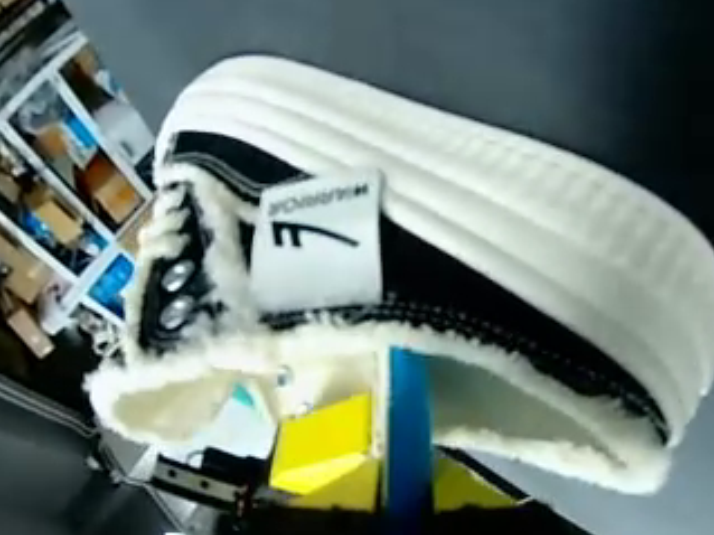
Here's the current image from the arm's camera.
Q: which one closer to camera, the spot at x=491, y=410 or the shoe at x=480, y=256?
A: the shoe at x=480, y=256
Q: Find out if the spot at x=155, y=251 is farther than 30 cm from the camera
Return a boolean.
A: false
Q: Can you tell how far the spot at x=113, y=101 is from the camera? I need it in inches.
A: approximately 87 in
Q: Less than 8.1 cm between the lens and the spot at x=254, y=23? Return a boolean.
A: false
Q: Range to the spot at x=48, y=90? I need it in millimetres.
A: approximately 1915 mm
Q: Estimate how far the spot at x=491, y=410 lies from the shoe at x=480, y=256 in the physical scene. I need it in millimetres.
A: approximately 58 mm
